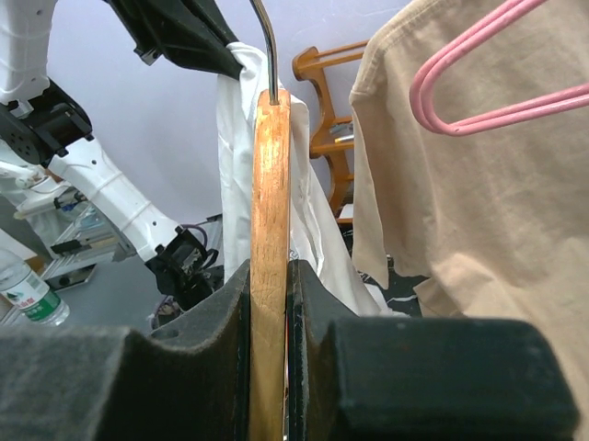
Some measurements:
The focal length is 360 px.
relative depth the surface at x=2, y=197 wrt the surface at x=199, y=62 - 1.30 meters
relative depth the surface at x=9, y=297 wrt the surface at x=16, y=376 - 0.65 meters
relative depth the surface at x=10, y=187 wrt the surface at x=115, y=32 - 0.62 meters
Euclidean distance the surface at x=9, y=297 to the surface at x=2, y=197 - 1.24 meters
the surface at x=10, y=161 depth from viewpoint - 1.23 meters
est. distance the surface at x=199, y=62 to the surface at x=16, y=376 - 0.32 meters
